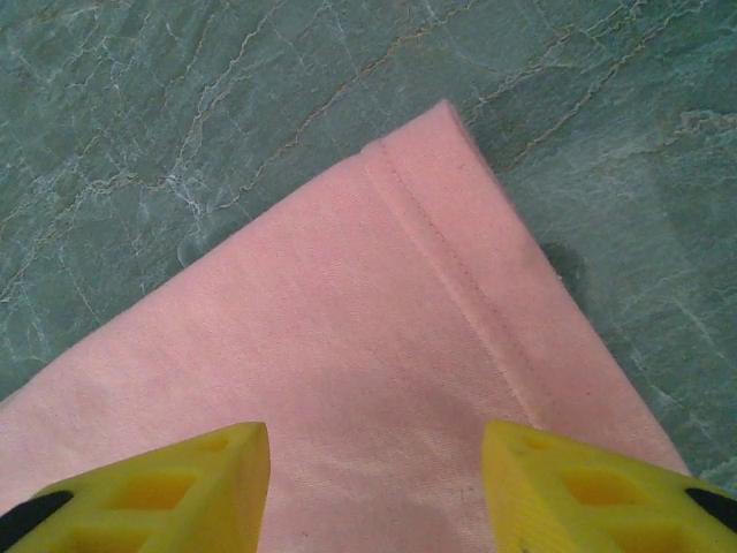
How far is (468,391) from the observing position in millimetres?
109

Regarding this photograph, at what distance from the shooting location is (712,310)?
0.327ft

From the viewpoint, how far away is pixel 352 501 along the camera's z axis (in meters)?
0.119

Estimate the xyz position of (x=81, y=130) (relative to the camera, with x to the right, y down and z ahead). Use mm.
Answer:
(-104, -51, 159)

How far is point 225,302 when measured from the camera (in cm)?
12.6

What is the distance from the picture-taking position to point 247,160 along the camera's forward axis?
13.7 cm

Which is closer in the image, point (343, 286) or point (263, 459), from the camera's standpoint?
point (263, 459)

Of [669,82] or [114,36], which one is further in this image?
[114,36]

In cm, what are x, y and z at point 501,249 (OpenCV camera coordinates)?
(2.9, -0.5, 10.1)

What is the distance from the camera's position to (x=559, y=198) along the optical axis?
0.361 feet

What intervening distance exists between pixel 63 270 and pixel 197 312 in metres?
0.069

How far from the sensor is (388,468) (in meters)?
0.117

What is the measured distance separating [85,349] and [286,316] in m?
0.065

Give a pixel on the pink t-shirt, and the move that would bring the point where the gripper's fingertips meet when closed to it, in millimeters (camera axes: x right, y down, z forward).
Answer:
[346,323], offset (-7, -22, 23)

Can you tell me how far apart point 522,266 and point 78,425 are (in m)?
0.139

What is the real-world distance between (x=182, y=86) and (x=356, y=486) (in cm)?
13.4

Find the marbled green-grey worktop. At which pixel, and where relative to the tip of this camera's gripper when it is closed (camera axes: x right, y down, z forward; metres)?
(209, 92), offset (-0.053, -0.093, 0.049)

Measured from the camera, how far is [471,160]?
10.0cm

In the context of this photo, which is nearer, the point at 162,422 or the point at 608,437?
the point at 608,437
